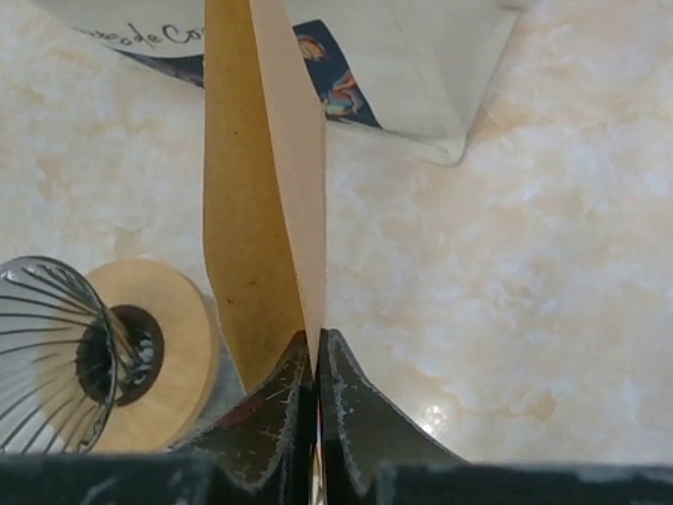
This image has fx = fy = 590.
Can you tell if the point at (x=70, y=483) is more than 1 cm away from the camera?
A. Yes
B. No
A

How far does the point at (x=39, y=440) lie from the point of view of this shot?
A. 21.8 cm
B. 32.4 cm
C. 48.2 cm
B

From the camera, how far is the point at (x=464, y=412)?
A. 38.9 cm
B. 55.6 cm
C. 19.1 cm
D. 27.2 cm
A

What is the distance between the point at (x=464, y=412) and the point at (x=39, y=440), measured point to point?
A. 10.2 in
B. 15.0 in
A

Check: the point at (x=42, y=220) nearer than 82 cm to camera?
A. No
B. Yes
B

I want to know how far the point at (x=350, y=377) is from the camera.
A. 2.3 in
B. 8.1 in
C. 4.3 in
C

